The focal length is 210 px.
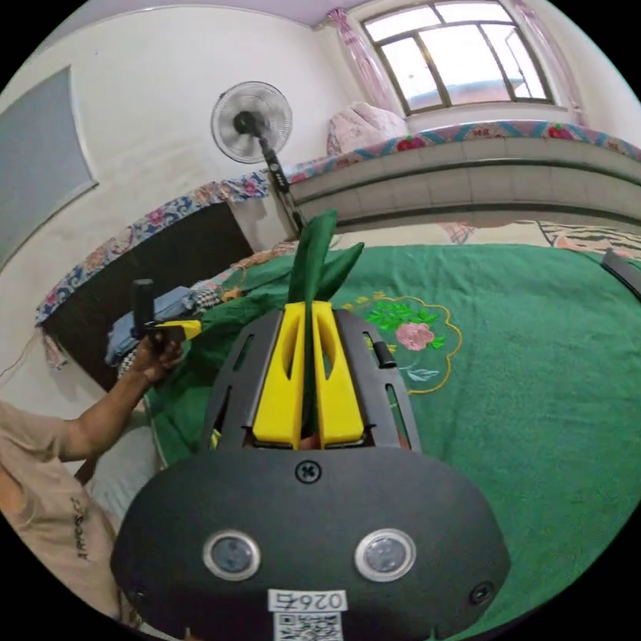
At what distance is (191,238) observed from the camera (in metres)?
1.112

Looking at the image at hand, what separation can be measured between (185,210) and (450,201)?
1.601 m

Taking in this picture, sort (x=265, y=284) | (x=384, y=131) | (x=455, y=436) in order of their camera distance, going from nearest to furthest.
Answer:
(x=455, y=436) < (x=265, y=284) < (x=384, y=131)

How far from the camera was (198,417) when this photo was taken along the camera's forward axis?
0.360 metres

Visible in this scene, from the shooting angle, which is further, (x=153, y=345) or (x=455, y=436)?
(x=153, y=345)

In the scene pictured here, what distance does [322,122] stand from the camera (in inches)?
75.73

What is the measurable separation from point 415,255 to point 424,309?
213 millimetres

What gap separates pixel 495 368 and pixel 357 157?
1.389 meters

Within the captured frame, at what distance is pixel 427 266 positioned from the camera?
0.484 metres

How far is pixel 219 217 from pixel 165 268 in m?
0.488

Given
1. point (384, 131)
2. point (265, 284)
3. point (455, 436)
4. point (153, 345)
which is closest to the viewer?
point (455, 436)

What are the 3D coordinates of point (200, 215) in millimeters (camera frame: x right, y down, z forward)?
(-760, -653, 1121)

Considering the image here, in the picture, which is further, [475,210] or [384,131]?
[384,131]

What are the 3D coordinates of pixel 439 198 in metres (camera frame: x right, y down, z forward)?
(0.708, -0.703, 1.024)

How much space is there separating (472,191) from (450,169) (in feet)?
0.566

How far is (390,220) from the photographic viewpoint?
129.7 centimetres

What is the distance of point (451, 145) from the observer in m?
0.769

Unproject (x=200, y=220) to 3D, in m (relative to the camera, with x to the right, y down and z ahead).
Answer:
(-0.759, -0.618, 1.129)

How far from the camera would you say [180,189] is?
108.0 centimetres

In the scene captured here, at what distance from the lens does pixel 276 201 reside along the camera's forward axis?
66.15 inches

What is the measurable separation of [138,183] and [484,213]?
2.095m

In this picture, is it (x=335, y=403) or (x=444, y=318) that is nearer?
(x=335, y=403)

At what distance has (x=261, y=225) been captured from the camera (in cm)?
160.9
